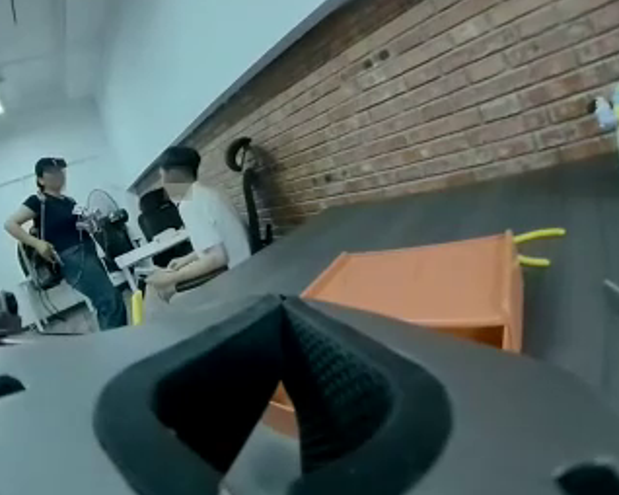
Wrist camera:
The spot at pixel <339, 170>: more than 72 cm from the lens or not? Answer yes or no.

Yes

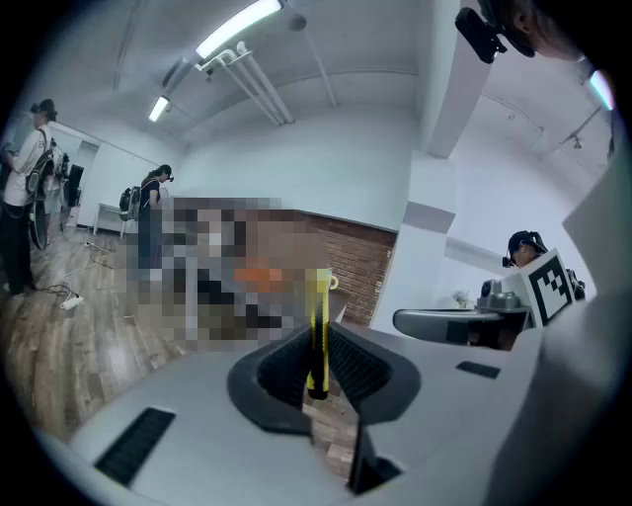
The spot at pixel <311, 226>: more than 70 cm from the lens or not? Answer yes or no.

Yes

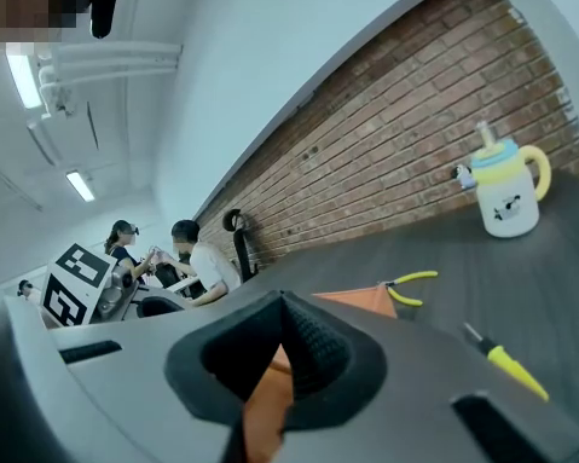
The spot at pixel <276, 166>: more than 200 cm from the lens or not? Answer yes or no.

No

